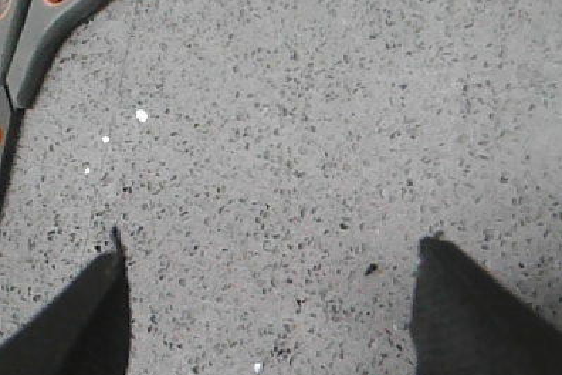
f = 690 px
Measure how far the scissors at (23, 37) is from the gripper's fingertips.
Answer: Approx. 0.233 m.
